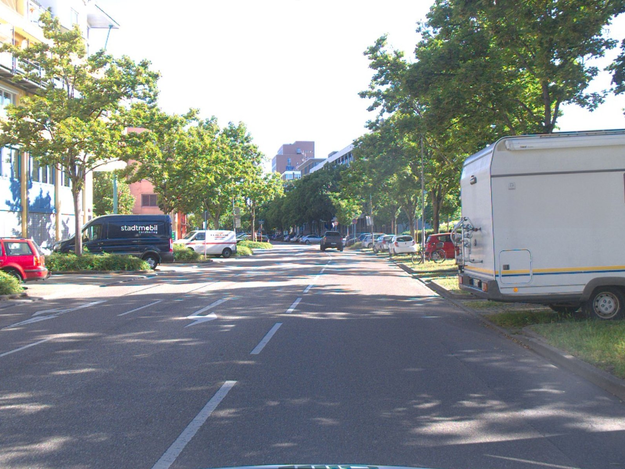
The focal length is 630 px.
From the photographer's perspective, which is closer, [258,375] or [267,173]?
[258,375]

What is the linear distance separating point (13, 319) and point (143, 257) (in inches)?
630

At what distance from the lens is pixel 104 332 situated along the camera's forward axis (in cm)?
1055

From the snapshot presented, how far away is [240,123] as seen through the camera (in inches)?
2050

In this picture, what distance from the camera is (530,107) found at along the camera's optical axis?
1829 cm

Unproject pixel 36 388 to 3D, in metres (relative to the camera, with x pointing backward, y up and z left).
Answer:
(-6.46, -1.52, 2.85)

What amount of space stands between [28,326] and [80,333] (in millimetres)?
1885

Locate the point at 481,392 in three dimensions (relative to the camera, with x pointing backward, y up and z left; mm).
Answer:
(-6327, -1501, -1679)

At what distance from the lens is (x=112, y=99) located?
23.8 metres

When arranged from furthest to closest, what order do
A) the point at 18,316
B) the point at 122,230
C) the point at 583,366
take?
the point at 122,230 → the point at 18,316 → the point at 583,366

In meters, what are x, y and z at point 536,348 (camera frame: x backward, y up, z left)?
(-8.80, -1.50, -3.09)

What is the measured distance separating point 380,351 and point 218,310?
219 inches

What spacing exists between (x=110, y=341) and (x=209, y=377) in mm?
3206

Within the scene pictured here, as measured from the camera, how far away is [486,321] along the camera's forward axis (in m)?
11.7

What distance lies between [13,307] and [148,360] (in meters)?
8.91

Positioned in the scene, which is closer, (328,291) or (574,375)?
(574,375)

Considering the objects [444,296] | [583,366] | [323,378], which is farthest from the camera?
[444,296]

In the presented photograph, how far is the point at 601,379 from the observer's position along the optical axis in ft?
22.1

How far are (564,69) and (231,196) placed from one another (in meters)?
44.0

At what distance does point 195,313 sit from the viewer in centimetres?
1291

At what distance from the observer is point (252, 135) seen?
2054 inches

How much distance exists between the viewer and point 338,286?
19399 mm

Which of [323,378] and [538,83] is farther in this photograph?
[538,83]
